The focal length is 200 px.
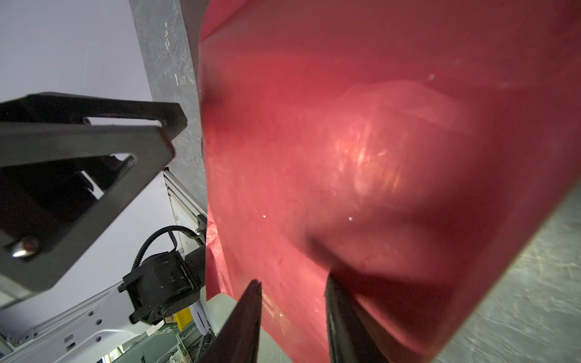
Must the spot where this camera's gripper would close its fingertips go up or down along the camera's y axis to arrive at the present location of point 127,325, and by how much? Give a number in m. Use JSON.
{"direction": "down", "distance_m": 0.136}

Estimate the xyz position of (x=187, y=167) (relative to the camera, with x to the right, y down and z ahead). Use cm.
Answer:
(-22.2, -1.4, 42.7)

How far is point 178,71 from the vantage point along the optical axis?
1.045ft

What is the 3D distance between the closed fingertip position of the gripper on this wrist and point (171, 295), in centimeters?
29.1

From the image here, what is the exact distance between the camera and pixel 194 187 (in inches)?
17.18

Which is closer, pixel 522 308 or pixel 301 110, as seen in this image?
pixel 301 110

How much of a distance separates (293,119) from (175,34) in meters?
0.32

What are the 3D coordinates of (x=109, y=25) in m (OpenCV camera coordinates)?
(-0.352, -0.267, 0.388)

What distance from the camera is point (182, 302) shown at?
307 mm

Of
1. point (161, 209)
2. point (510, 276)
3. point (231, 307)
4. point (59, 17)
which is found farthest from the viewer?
point (161, 209)

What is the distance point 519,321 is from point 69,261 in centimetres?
22.8

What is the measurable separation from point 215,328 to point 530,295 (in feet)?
2.72

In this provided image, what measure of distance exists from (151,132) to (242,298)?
0.247 feet

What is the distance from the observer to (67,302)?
20.28 inches

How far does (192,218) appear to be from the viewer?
503 mm

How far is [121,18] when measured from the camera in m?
0.39

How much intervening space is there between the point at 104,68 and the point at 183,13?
27.9 cm

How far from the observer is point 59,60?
0.36 m

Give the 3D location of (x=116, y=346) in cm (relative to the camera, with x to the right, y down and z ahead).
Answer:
(-23.7, 21.4, 27.0)

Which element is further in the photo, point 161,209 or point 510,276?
point 161,209

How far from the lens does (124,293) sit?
0.29 metres

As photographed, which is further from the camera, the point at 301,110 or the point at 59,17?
the point at 59,17

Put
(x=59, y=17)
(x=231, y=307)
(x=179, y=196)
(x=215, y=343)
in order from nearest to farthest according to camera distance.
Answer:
(x=215, y=343) → (x=59, y=17) → (x=231, y=307) → (x=179, y=196)

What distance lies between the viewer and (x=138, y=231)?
1.917 feet

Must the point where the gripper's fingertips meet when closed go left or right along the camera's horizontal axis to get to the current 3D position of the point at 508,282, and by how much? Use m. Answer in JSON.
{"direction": "right", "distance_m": 0.118}

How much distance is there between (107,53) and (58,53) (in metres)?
0.07

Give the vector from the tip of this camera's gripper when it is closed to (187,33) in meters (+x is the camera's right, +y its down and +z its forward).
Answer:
(-0.138, -0.224, 0.172)
